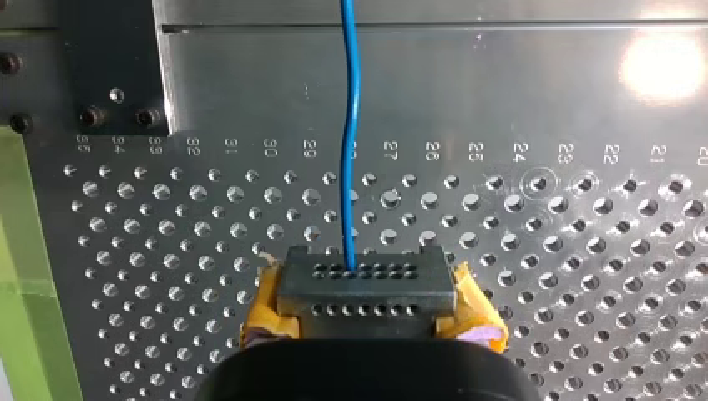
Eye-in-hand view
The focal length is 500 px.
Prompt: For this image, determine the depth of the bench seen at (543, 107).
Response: 22.6 centimeters

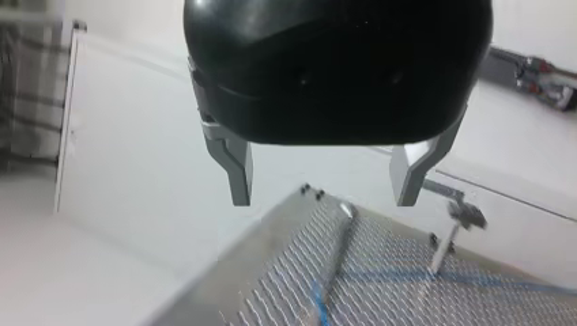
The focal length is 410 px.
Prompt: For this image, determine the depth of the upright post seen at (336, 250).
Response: 28.8 centimeters

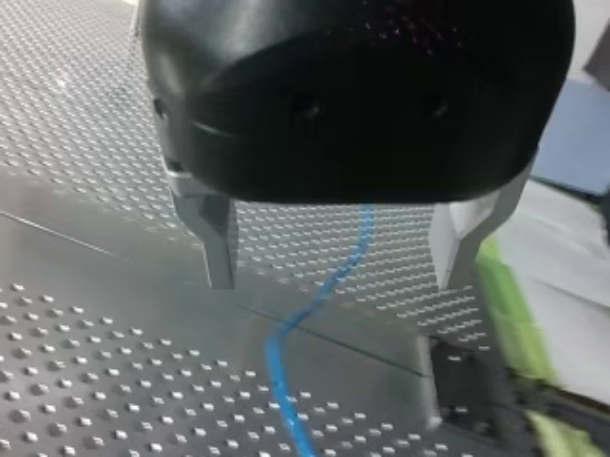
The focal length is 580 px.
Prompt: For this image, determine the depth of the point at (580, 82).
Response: 149.4 centimeters

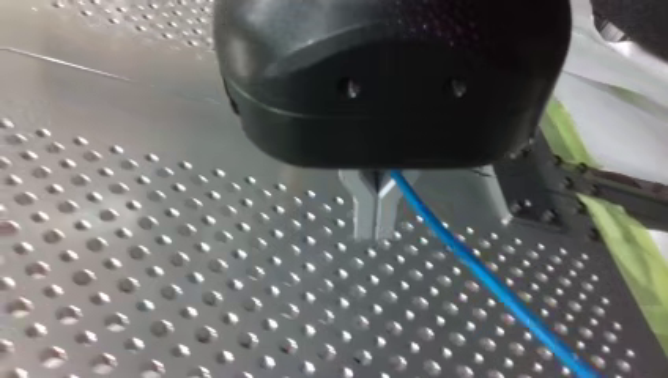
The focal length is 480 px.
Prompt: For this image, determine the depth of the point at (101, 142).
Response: 28.8 centimeters

